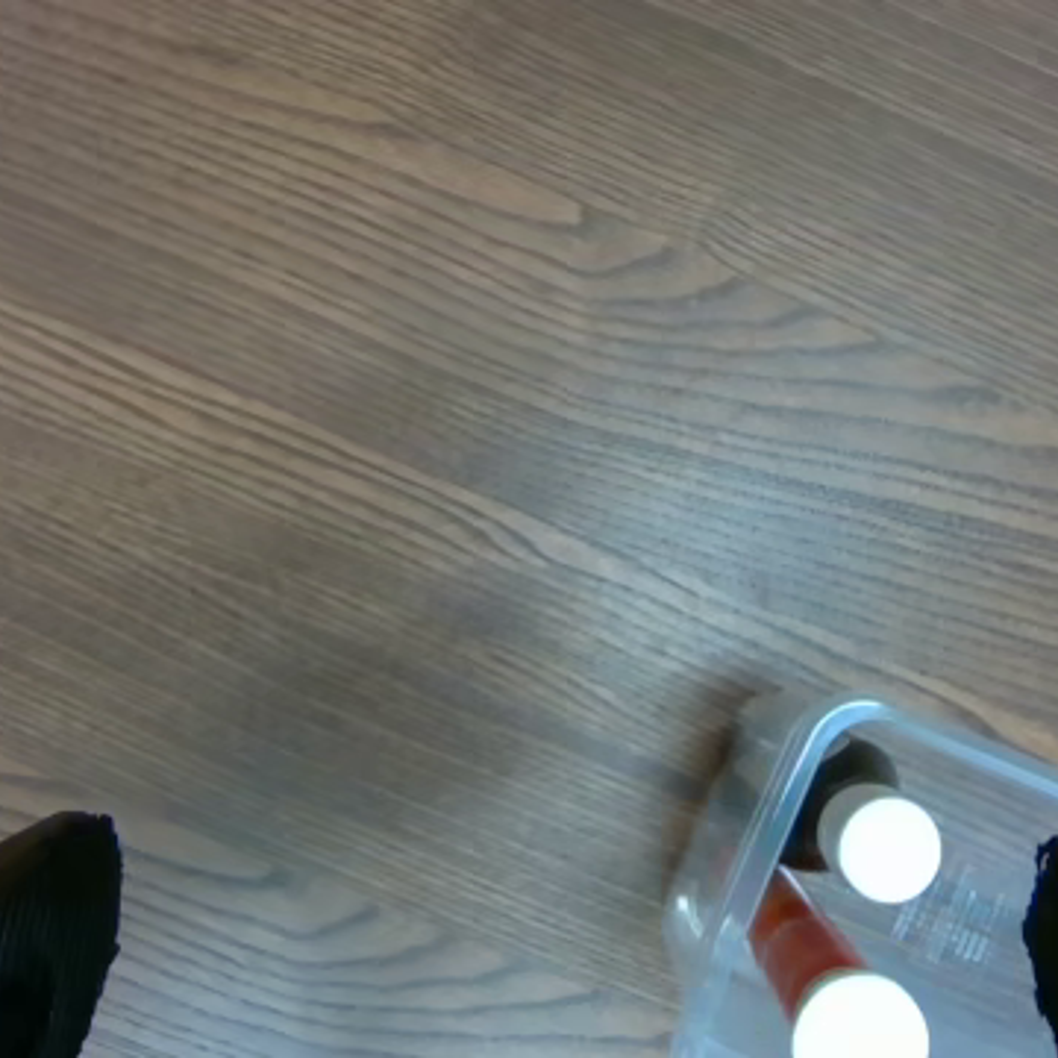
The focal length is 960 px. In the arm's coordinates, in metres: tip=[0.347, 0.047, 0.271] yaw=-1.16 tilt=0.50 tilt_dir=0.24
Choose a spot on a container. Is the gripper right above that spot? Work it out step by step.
Container: pixel (941, 941)
Spot straight below the gripper: (502, 647)
Error right in the image: about 0.176 m
Error up in the image: about -0.118 m
Image right, in the arm's axes = (cos(yaw), sin(yaw)) = (cos(-1.16), sin(-1.16)) = (0.399, -0.917)
Image up, in the arm's axes = (-sin(yaw), cos(yaw)) = (0.917, 0.399)
Move = error right * image right + error up * image up = 0.176 * (0.399, -0.917) + (-0.118) * (0.917, 0.399) = (-0.038, -0.208) m
Target = tip + move = (0.347, 0.047) + (-0.038, -0.208) = (0.309, -0.161) m
Length of the move = sqrt((-0.038)^2 + (-0.208)^2) = 0.211 m
Lined up (within 0.02 m)? 0.211 >= 0.02, so no
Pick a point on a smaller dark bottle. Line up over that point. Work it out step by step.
Smaller dark bottle: pixel (865, 836)
Spot straight below the gripper: (502, 647)
Error right in the image: about 0.098 m
Error up in the image: about -0.043 m
Image right, in the arm's axes = (cos(yaw), sin(yaw)) = (cos(-1.16), sin(-1.16)) = (0.399, -0.917)
Image up, in the arm's axes = (-sin(yaw), cos(yaw)) = (0.917, 0.399)
Move = error right * image right + error up * image up = 0.098 * (0.399, -0.917) + (-0.043) * (0.917, 0.399) = (0.000, -0.107) m
Target = tip + move = (0.347, 0.047) + (0.000, -0.107) = (0.347, -0.060) m
Length of the move = sqrt(0.000^2 + (-0.107)^2) = 0.107 m
Lined up to begin with (within 0.02 m)? 0.107 >= 0.02, so no
